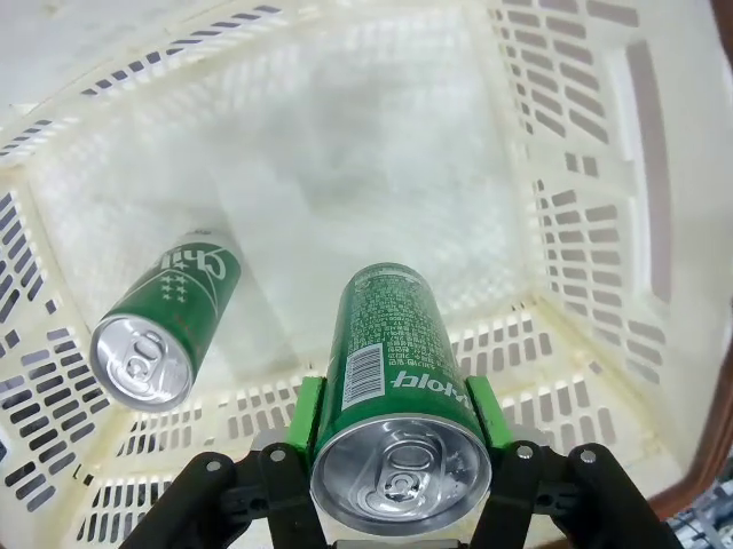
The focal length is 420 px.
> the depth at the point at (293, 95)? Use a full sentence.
The point at (293, 95) has a depth from the camera of 24.4 cm.
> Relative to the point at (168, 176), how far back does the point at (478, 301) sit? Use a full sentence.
The offset in depth of the point at (478, 301) relative to the point at (168, 176) is 4.9 cm.
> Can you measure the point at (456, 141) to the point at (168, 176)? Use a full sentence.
The point at (456, 141) and the point at (168, 176) sit about 19.6 cm from each other.
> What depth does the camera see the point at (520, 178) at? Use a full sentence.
The point at (520, 178) has a depth from the camera of 26.5 cm.
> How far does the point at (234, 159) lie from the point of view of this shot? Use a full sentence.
In camera coordinates, the point at (234, 159) has a depth of 25.7 cm.
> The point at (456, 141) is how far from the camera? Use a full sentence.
The estimated depth of the point at (456, 141) from the camera is 26.1 cm.
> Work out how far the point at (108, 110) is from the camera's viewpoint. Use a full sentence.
From the viewpoint of this photo, the point at (108, 110) is 23.1 cm away.
